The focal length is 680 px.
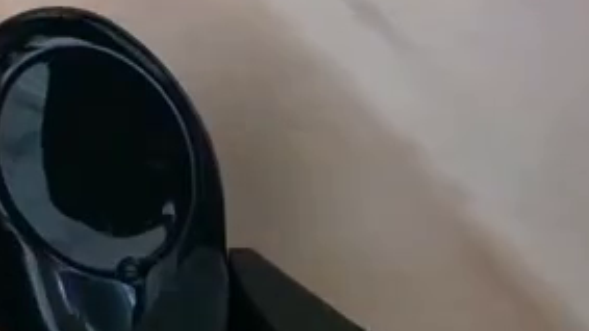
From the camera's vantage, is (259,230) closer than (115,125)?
No

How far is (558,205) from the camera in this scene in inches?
4.18

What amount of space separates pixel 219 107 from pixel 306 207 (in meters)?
0.026

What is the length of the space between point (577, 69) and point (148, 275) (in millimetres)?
70

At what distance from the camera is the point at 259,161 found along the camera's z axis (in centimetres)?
12.5

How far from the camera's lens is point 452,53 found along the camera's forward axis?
0.113 m

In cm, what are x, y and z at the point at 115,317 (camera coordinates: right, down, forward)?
(-2.8, 2.4, 10.4)

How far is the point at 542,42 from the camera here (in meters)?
0.109

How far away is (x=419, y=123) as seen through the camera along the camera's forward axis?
0.376ft

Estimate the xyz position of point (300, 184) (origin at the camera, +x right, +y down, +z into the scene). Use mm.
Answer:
(1, 3, 122)

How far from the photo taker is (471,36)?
0.113 m

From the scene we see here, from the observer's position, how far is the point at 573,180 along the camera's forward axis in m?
0.106

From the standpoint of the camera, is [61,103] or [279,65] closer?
[61,103]

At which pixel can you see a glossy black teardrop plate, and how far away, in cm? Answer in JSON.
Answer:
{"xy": [69, 163], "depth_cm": 10.4}

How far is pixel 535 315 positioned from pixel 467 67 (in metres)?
0.039

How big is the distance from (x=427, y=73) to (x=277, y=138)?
1.09 inches

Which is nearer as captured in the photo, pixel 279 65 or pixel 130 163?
pixel 130 163

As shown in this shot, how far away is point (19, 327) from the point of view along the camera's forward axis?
0.105 meters
